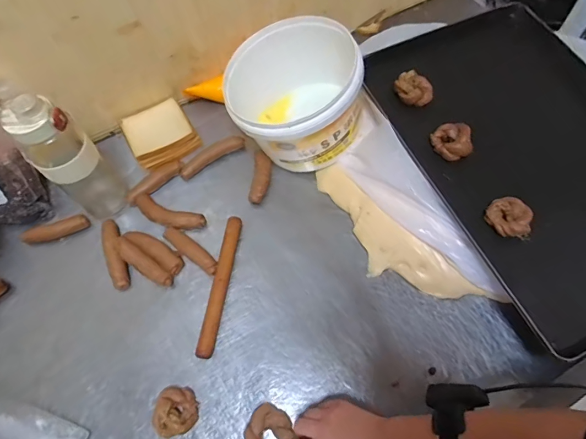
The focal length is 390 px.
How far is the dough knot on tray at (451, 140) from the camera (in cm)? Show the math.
Endpoints: (430, 142), (472, 142)
Real span ≈ 7.4 cm
Span in pixels = 472 - 430 = 42 px
Depth = focal length * real span / span in pixels = 390 * 7.4 / 42 = 68.7 cm
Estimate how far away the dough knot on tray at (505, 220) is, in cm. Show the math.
Endpoints: (483, 218), (533, 218)
Real span ≈ 7.9 cm
Span in pixels = 533 - 483 = 50 px
Depth = focal length * real span / span in pixels = 390 * 7.9 / 50 = 61.6 cm
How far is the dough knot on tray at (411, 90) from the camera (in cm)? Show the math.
Endpoints: (393, 88), (432, 88)
Real span ≈ 7.3 cm
Span in pixels = 432 - 393 = 39 px
Depth = focal length * real span / span in pixels = 390 * 7.3 / 39 = 73.0 cm
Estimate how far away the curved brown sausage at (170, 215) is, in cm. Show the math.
Endpoints: (134, 199), (204, 226)
Real span ≈ 14.0 cm
Span in pixels = sqrt((204 - 134)^2 + (226 - 199)^2) = 75 px
Depth = focal length * real span / span in pixels = 390 * 14.0 / 75 = 72.8 cm
